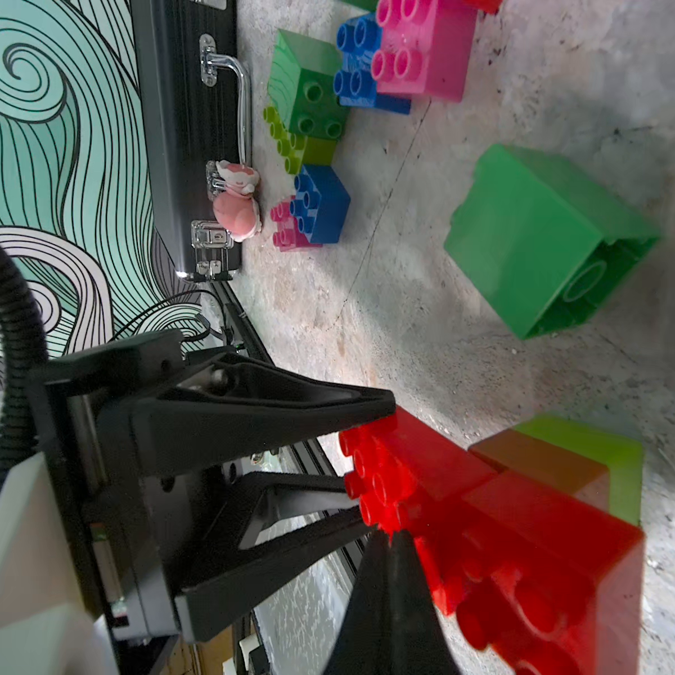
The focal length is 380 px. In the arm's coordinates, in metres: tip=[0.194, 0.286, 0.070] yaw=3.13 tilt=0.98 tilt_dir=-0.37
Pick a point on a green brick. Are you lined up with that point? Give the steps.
Green brick: pixel (546, 240)
Where the gripper would land, going straight down: (545, 467)
Error right in the picture ≈ 0.016 m
Error up in the picture ≈ 0.071 m
Picture right, in the arm's axes = (cos(yaw), sin(yaw)) = (cos(3.13), sin(3.13)) = (-1.000, 0.012)
Picture up, in the arm's axes = (-sin(yaw), cos(yaw)) = (-0.012, -1.000)
Move = error right · picture right + error up · picture up = 0.016 · (-1.000, 0.012) + 0.071 · (-0.012, -1.000) = (-0.017, -0.071) m
New position = tip + move = (0.194, 0.286) + (-0.017, -0.071) = (0.177, 0.215) m
Distance to move = √((-0.017)² + (-0.071)²) = 0.073 m
Lined up (within 0.02 m)? 0.073 ≥ 0.02, so no
